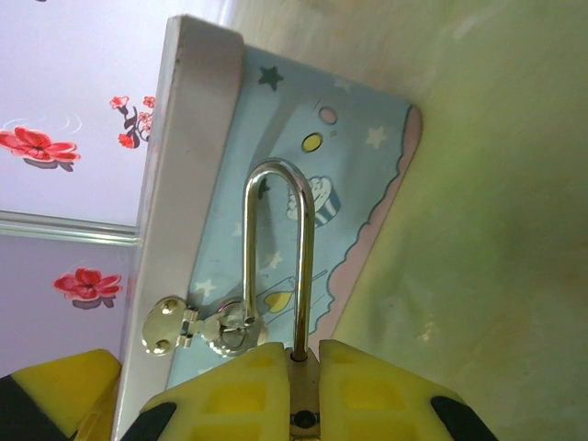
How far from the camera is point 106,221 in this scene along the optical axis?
760mm

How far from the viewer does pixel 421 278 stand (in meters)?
0.104

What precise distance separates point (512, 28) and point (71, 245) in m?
0.835

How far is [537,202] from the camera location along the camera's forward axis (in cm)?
7.7

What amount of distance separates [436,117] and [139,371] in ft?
0.428

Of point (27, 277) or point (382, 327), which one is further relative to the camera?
point (27, 277)

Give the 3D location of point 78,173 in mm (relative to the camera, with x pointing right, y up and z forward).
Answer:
(-392, 86, 638)

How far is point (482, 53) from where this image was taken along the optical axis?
95mm

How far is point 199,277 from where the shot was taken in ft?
0.378

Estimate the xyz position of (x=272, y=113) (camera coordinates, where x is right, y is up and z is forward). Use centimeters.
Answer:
(-0.7, 2.9, 9.7)

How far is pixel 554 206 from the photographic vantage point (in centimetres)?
7.4

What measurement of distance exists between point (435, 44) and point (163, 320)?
12.3 centimetres

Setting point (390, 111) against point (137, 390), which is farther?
point (137, 390)

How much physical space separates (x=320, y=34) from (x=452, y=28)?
0.103 m

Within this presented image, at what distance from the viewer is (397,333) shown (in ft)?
0.361

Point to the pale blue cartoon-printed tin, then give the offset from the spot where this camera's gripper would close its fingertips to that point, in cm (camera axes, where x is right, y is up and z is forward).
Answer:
[358,183], offset (1.8, 4.8, 2.1)

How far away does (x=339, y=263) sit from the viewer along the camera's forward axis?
126 mm

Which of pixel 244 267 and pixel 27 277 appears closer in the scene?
pixel 244 267
